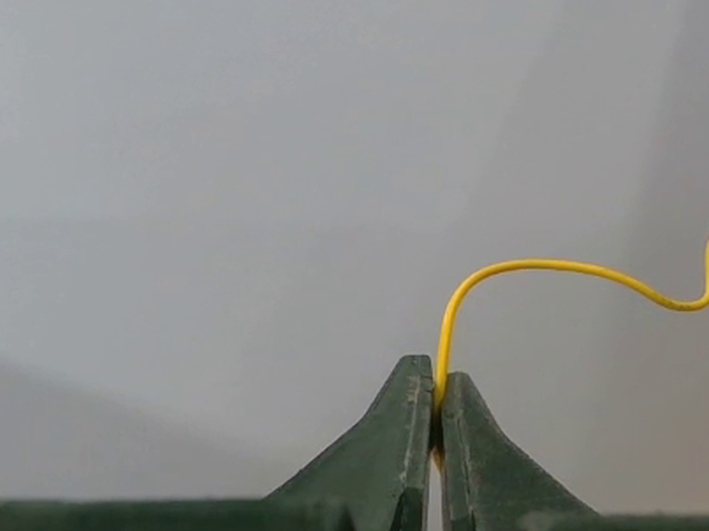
Work out how far the surface at (x=537, y=305) is from the camera's viewpoint.
Answer:
around 75.3 cm
What's the distance from my viewpoint to the surface at (x=185, y=62)?
Answer:
around 65.6 cm
What's the camera depth reading for the surface at (x=409, y=236)?
Answer:
around 71.7 cm
Tell me how far into the scene the surface at (x=227, y=407) sits, measured from the camera.
Answer:
around 71.4 cm
